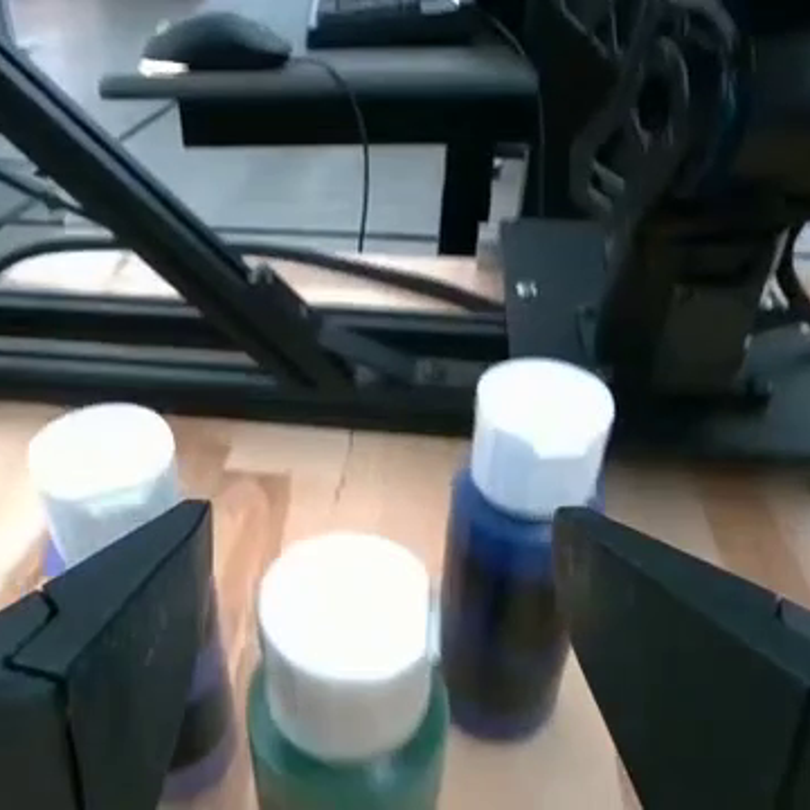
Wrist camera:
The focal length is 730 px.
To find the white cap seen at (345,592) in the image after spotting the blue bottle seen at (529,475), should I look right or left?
left
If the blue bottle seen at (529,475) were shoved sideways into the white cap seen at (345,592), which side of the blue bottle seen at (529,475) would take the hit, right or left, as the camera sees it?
left
